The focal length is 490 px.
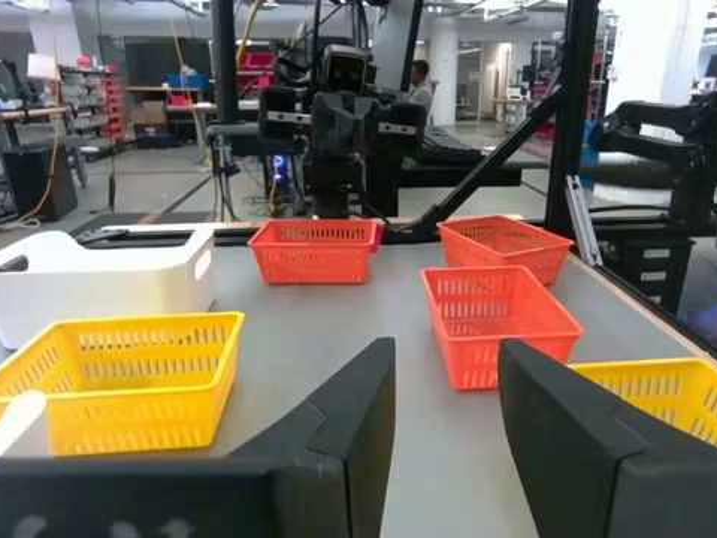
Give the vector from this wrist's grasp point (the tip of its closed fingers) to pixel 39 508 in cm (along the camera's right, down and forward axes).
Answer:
(-4.5, -0.2, -6.9)

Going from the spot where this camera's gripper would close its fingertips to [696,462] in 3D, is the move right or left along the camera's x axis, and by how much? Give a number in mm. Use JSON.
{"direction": "right", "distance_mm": 18}

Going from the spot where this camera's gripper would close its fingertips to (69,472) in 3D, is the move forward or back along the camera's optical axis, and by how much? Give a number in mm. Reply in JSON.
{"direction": "back", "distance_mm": 71}

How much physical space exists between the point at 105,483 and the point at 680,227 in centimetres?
88.2

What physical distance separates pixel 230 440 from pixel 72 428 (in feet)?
0.33

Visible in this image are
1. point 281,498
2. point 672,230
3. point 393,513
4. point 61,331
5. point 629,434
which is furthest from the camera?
point 672,230

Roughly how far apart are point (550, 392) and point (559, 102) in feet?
2.26

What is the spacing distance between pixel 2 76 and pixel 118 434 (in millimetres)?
4334

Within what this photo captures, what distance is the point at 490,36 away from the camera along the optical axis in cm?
350.1

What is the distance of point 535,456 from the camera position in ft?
0.26

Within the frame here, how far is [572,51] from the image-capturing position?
0.63 m

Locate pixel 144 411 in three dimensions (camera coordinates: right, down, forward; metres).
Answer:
(-0.143, 0.096, 0.338)

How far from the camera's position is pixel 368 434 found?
2.77 inches

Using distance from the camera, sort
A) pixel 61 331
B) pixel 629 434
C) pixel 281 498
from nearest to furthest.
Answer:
pixel 281 498 → pixel 629 434 → pixel 61 331

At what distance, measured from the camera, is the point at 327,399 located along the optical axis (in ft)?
0.25

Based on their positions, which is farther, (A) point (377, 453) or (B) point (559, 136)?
(B) point (559, 136)

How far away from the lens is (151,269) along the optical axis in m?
0.46

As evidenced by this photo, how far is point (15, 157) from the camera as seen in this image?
3295mm

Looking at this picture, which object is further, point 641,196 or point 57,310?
point 641,196

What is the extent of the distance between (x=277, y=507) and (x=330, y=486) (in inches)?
0.62

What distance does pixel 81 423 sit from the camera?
337 millimetres

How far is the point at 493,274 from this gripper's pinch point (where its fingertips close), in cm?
37.6

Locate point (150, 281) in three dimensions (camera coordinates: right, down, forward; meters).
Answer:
(-0.189, 0.012, 0.461)

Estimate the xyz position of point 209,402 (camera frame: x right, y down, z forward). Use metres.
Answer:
(-0.101, 0.092, 0.340)

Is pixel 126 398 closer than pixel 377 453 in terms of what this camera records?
No

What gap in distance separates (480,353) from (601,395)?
322 millimetres

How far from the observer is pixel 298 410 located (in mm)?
71
